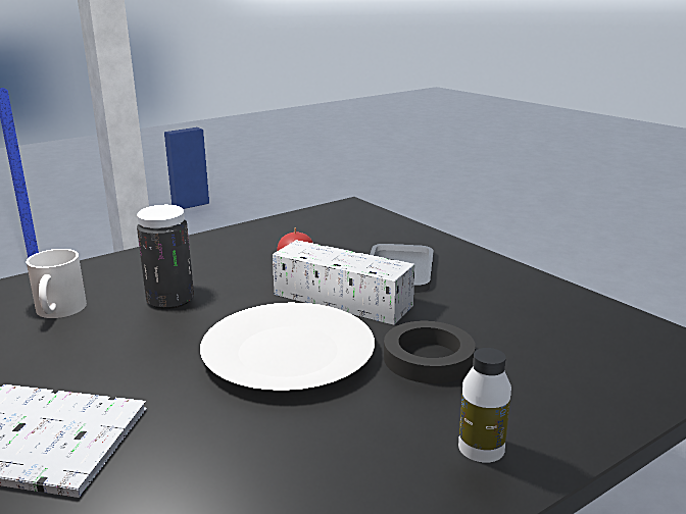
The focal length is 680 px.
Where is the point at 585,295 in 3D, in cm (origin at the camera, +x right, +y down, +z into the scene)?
(35.9, 5.7, 102.7)

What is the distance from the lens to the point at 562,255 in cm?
276.1

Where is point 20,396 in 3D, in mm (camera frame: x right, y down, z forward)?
(-367, 159, 764)

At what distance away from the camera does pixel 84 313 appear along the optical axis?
0.975 metres

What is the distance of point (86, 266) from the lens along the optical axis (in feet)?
3.718

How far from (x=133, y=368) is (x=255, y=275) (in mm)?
305

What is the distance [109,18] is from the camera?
7.507ft

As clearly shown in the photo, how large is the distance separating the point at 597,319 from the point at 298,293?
421 mm

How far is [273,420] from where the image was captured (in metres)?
0.740

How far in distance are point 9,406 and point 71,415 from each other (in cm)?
7.8

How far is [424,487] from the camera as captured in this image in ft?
2.116

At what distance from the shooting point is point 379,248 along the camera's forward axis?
46.58 inches

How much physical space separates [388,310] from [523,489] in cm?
34.2

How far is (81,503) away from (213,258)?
58.7 cm

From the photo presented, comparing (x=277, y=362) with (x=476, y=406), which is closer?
(x=476, y=406)

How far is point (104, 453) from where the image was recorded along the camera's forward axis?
0.673 metres

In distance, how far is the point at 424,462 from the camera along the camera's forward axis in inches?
26.71

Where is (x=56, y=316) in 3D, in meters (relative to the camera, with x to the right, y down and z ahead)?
(-0.410, 0.086, 0.961)

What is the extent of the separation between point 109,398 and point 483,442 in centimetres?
41.1
